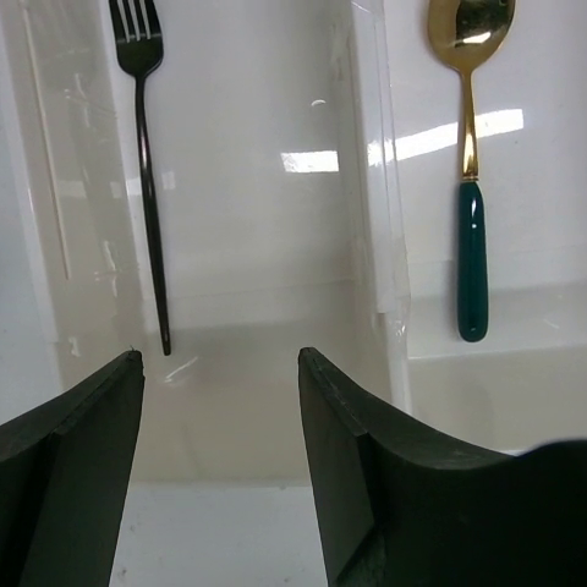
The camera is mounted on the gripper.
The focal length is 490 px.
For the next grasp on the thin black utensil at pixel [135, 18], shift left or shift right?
Left
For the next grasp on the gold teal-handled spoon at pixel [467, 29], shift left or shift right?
Right
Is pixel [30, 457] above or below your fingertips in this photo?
Below
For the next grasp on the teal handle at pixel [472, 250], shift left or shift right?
Right
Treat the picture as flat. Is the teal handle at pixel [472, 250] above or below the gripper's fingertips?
Above
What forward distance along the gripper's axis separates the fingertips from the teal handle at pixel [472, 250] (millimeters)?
92 millimeters
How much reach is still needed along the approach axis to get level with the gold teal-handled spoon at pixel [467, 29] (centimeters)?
15.2 centimeters
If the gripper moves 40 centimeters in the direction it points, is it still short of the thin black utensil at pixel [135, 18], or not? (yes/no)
No
